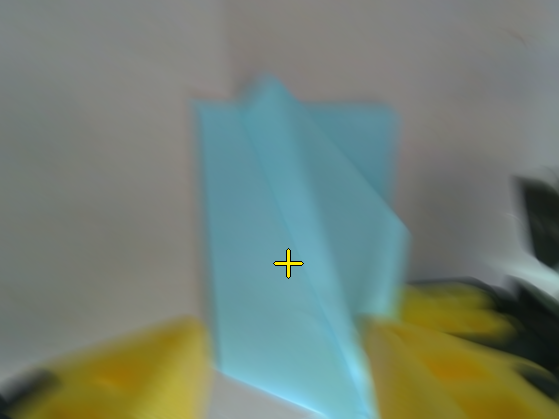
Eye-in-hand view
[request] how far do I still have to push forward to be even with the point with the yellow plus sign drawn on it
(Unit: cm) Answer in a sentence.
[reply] The remaining forward travel before the fingers are even with the point with the yellow plus sign drawn on it is 5 centimeters.
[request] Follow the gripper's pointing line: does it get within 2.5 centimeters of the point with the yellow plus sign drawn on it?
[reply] Yes.
